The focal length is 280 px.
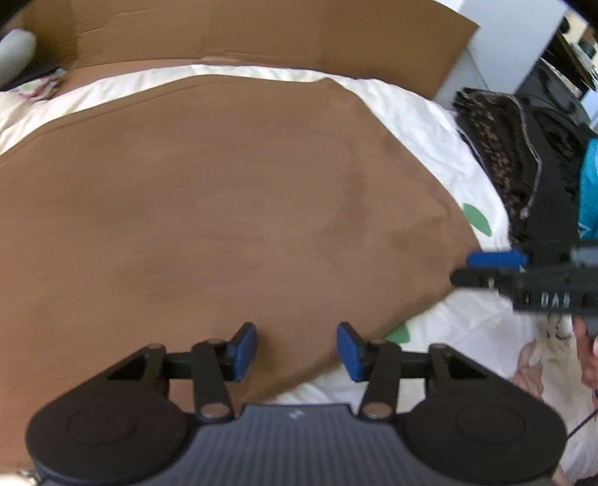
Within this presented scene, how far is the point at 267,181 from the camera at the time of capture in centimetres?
23.8

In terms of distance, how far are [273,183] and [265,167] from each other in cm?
2.1

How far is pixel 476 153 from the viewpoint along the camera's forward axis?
0.342 metres

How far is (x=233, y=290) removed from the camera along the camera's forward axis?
18.8cm

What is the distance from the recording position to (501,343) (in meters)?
0.214

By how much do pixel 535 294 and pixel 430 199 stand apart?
17.4 centimetres

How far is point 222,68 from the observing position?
335 millimetres

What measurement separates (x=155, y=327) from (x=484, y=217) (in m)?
0.381

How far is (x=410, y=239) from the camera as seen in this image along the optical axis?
243 mm

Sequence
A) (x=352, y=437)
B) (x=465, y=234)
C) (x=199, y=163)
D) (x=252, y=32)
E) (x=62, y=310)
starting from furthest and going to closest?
1. (x=252, y=32)
2. (x=465, y=234)
3. (x=199, y=163)
4. (x=62, y=310)
5. (x=352, y=437)

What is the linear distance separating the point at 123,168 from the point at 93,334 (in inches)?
6.06

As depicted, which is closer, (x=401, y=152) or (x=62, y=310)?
(x=62, y=310)

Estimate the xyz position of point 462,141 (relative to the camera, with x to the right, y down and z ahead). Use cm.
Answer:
(27.2, -20.5, 36.7)

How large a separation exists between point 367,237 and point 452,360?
159 millimetres

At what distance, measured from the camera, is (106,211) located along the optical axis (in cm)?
18.9

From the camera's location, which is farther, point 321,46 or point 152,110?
point 321,46

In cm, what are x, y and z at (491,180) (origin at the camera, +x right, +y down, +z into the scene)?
(28.6, -12.6, 32.2)

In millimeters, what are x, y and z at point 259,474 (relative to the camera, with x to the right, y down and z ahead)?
(-7, 38, 40)

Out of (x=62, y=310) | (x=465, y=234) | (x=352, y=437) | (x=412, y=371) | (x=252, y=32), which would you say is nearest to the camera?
(x=352, y=437)

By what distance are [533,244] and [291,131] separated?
269 mm

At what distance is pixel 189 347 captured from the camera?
0.162 m

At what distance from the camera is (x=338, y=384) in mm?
172

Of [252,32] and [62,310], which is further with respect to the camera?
[252,32]
